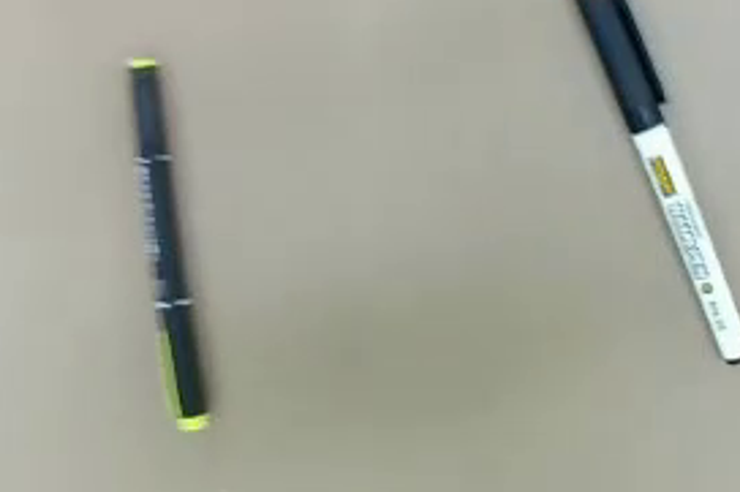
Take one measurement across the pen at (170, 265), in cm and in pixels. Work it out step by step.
Actual size ~ 13.3 cm
Edges: (143, 60), (192, 429)
Size in pixels = sqrt((192 - 143)**2 + (429 - 60)**2) = 372 px
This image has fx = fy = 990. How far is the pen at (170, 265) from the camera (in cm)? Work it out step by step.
Distance = focal length * actual size / size in pixels = 990 * 13.3 / 372 = 35.4 cm
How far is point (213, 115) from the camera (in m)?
0.33
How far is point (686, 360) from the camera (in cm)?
33.6
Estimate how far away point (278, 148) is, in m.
0.33
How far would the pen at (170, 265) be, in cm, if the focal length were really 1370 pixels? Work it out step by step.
Distance = focal length * actual size / size in pixels = 1370 * 13.3 / 372 = 49.0 cm
